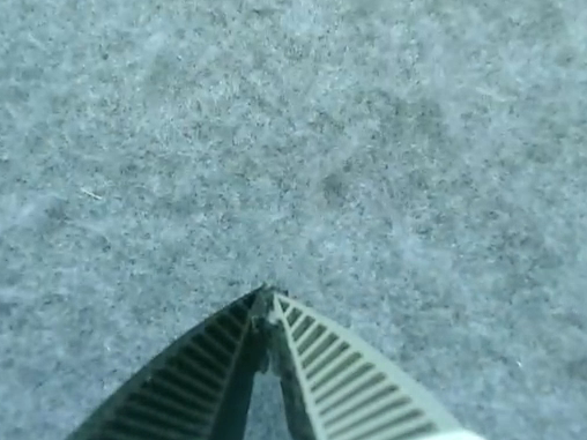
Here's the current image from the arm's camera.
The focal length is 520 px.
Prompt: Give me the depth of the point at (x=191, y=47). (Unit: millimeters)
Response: 148 millimetres

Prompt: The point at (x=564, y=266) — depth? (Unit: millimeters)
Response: 135 millimetres

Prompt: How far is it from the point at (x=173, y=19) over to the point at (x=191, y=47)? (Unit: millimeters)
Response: 10 millimetres

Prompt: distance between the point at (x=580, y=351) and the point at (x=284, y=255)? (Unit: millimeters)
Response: 80 millimetres

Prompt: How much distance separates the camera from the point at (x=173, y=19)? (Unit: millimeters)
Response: 149 millimetres

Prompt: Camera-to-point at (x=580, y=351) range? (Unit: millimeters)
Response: 133 millimetres

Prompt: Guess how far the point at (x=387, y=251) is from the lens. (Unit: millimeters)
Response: 139 millimetres

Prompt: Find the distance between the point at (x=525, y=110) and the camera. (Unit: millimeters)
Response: 140 millimetres

